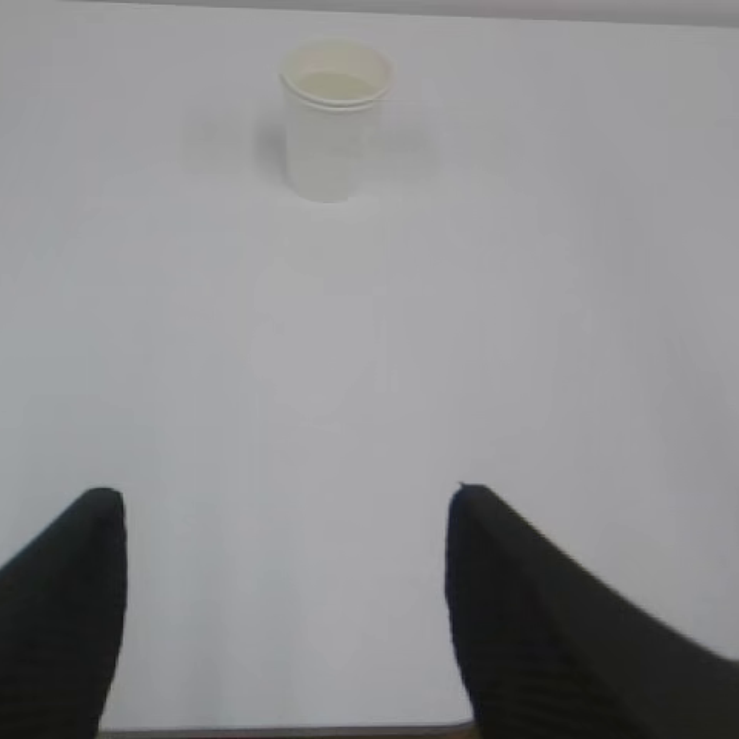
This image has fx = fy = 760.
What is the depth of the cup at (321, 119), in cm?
49.4
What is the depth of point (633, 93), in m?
0.63
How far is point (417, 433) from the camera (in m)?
0.41
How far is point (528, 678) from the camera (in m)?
0.09
